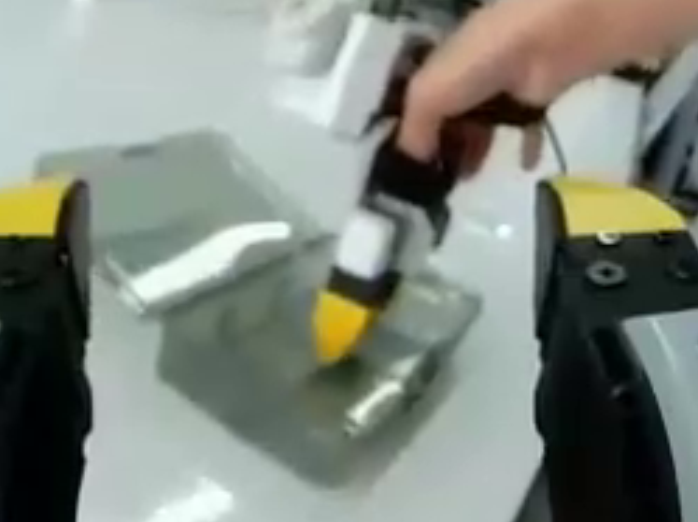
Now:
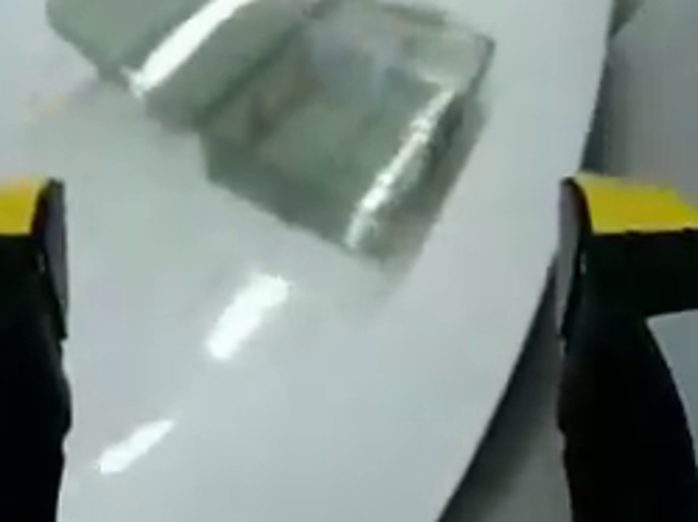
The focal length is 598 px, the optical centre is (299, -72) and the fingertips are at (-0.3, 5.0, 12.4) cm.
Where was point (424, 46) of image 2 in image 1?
[408, 299]
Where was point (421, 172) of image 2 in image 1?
[386, 417]
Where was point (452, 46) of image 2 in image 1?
[437, 303]
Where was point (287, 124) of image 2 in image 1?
[254, 346]
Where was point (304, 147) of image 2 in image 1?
[268, 370]
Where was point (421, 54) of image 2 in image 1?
[404, 307]
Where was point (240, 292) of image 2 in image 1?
[183, 493]
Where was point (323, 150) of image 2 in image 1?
[287, 378]
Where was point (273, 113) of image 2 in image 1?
[242, 332]
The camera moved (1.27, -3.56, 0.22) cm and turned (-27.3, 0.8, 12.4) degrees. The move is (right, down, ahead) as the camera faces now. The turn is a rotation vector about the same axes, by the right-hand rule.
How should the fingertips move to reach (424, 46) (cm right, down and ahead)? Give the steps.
In image 1: (408, 299)
Lens distortion: too large to triangulate
Depth by eye: about 36.3 cm
Right of the camera: about 7.8 cm
Down from the camera: about 7.3 cm
Offset = (right, down, depth) - fingertips = (7.8, 7.3, 36.3) - (-0.3, 5.0, 12.4) = (8.1, 2.3, 23.9) cm
If I closed now, would that point be between the fingertips? no
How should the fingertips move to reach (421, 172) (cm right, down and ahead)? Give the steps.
In image 1: (386, 417)
Lens distortion: too large to triangulate
Depth by eye: about 30.0 cm
Right of the camera: about 6.6 cm
Down from the camera: about 13.2 cm
Offset = (right, down, depth) - fingertips = (6.6, 13.2, 30.0) - (-0.3, 5.0, 12.4) = (6.9, 8.2, 17.6) cm
If I closed now, would that point be between the fingertips? no
